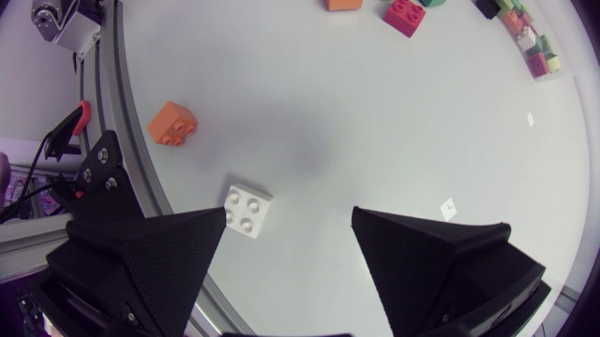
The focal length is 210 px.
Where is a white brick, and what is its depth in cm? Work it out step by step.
Pixel: (247, 210)
Edges: (224, 204), (265, 217)
Size in the image = sqrt((265 - 224)**2 + (217 - 204)**2) = 43 px
Actual size ~ 3.2 cm
Depth = focal length * actual size / size in the image = 210 * 3.2 / 43 = 15.6 cm
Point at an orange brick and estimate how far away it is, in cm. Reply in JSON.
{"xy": [172, 122], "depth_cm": 14.5}
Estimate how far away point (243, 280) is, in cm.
16.8
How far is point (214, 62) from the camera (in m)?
0.176
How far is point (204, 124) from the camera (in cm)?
17.5
